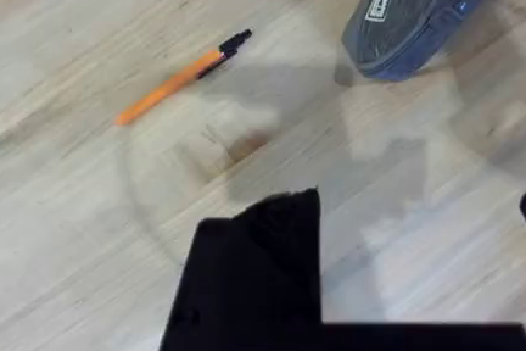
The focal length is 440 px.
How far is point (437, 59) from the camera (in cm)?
44.5
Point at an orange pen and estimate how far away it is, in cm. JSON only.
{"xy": [194, 72], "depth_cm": 40.7}
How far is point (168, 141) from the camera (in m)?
0.413
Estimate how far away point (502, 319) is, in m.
0.482
